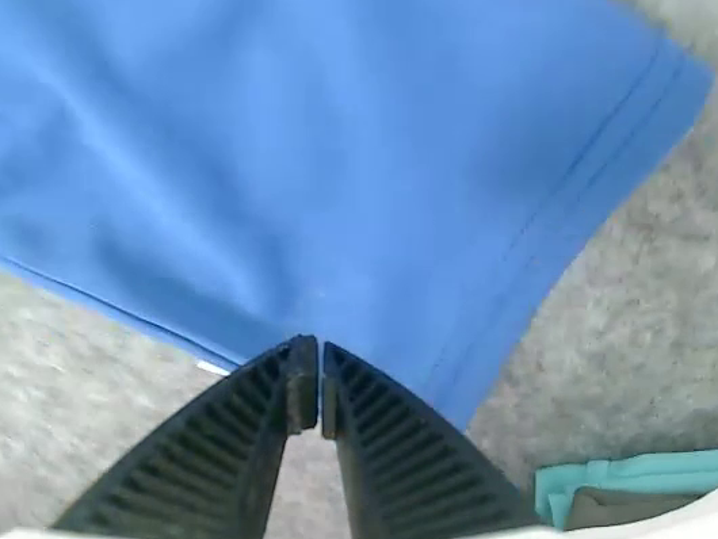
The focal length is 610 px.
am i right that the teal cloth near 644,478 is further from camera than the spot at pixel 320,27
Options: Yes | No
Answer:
Yes
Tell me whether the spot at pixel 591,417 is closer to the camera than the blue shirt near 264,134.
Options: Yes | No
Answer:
No
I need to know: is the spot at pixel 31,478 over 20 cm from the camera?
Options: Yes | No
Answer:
Yes
